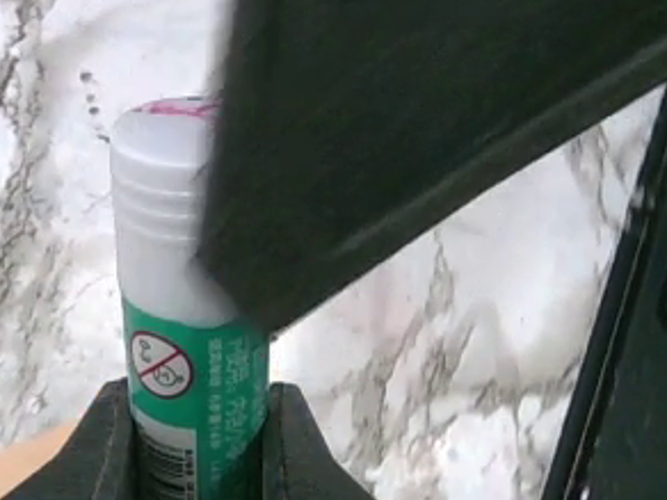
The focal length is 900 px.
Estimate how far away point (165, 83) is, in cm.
44.6
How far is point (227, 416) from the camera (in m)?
0.12
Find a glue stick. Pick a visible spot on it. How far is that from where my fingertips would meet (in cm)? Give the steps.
Where the fingertips would meet: at (209, 405), depth ≈ 14.9 cm
Glue stick: at (193, 359), depth ≈ 11.1 cm
Forward = object depth - fingertip depth = 11.1 - 14.9 = -3.8 cm
Right of the fingertips ≈ 0.0 cm
Down from the fingertips ≈ -1.0 cm
Distance = sqrt(forward^2 + right^2 + down^2) = sqrt((-3.8)^2 + 0.0^2 + (-1.0)^2) = 3.9 cm
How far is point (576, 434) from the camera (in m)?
0.41
